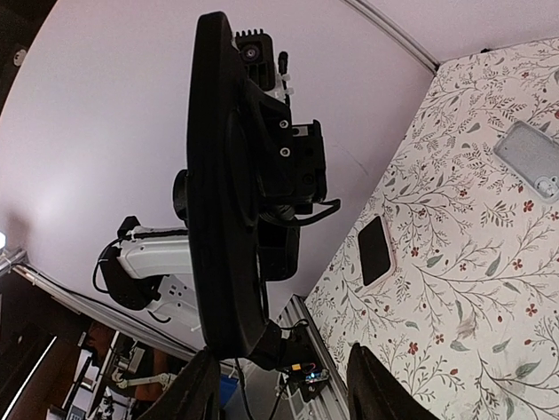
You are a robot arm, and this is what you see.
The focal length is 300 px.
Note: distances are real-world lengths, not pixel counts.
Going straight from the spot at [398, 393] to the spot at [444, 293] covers 14.8 inches.
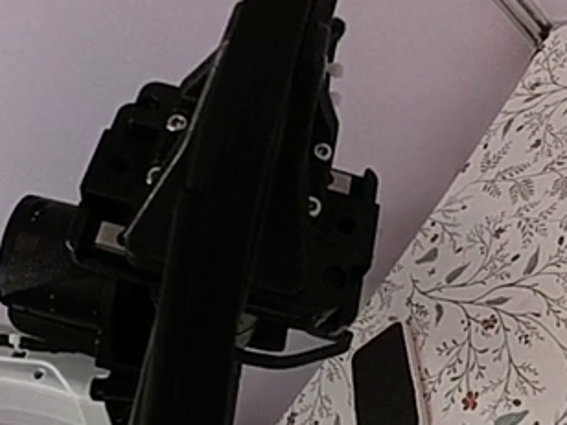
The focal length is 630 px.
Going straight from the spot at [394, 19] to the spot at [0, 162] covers 19.3 inches.
